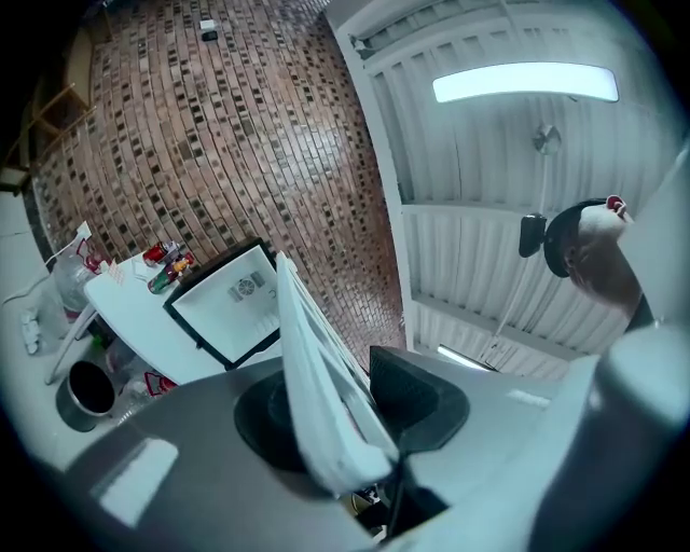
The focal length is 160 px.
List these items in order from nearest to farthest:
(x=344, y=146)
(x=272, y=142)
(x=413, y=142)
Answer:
(x=272, y=142) < (x=344, y=146) < (x=413, y=142)

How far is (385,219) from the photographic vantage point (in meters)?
1.540

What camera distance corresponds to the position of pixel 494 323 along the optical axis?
1662 mm

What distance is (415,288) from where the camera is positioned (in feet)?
8.344

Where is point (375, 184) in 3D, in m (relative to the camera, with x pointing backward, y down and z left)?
(-1.340, -0.791, -0.266)

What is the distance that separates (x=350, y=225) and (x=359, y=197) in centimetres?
24.8

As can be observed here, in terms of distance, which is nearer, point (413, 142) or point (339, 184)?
point (339, 184)

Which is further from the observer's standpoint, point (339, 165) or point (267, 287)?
point (339, 165)

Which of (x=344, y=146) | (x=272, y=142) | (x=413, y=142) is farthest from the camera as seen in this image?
(x=413, y=142)

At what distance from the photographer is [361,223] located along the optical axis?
1.361 meters

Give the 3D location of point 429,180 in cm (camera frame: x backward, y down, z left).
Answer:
(-143.1, -95.1, -85.8)

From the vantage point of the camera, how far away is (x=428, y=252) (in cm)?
197.5

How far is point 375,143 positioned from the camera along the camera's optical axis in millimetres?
1207

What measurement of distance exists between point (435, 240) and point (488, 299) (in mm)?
1013

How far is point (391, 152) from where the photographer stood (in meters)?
1.502

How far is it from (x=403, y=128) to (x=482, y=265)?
1.668 meters

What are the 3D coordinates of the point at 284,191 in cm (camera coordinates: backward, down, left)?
(-89.3, -49.8, 37.6)

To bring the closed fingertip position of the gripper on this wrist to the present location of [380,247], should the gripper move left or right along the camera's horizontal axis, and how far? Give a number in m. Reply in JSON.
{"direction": "right", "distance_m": 0.334}

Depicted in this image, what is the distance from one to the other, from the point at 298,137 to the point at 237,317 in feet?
3.717

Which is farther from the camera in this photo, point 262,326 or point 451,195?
point 451,195

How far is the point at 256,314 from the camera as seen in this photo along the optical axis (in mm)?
832

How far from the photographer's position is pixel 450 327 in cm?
238.9

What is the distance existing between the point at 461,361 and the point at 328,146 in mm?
3125

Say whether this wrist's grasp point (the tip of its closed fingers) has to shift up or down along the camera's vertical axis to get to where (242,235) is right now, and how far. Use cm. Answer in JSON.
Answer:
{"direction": "up", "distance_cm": 26.5}

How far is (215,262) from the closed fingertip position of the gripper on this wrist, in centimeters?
72.4

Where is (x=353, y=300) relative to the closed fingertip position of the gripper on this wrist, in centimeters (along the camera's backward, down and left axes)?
(-144.4, 21.0, -6.1)

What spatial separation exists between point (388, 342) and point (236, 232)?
7.853 ft
